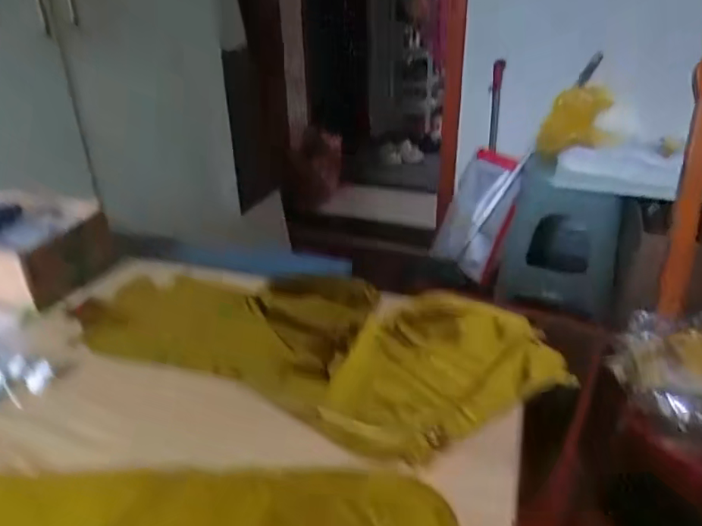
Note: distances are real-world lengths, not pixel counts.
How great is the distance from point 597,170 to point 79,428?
1732mm

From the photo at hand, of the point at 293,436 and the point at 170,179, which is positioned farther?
the point at 170,179

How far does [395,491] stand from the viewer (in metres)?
0.35

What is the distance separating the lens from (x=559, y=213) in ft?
6.14

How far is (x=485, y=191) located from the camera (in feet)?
7.01

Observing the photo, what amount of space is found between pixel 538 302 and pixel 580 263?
214 mm

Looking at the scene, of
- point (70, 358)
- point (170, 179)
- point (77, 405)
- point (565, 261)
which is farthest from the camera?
point (565, 261)

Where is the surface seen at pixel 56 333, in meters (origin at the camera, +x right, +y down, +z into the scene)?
(-0.280, 0.067, 0.518)

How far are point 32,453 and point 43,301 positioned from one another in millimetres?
204

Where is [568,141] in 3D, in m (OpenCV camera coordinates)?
(0.884, -0.494, 2.209)

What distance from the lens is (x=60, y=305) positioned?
22.19 inches

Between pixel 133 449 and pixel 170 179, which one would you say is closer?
pixel 133 449

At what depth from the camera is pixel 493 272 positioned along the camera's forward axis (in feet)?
6.74

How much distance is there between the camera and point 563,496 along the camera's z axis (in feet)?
2.64

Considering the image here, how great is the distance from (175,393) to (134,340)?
111 millimetres

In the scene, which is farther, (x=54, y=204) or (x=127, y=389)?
(x=54, y=204)

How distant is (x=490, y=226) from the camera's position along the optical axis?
2197 mm

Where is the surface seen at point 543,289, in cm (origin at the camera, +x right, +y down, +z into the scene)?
(74.8, 10.5, 212.0)

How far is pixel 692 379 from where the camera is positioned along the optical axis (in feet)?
2.58

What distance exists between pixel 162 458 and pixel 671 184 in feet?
6.13

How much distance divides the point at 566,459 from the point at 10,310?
75.8 centimetres

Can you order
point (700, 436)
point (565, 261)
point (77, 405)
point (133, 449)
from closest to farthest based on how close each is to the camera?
point (133, 449), point (77, 405), point (700, 436), point (565, 261)

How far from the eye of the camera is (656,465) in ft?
2.55
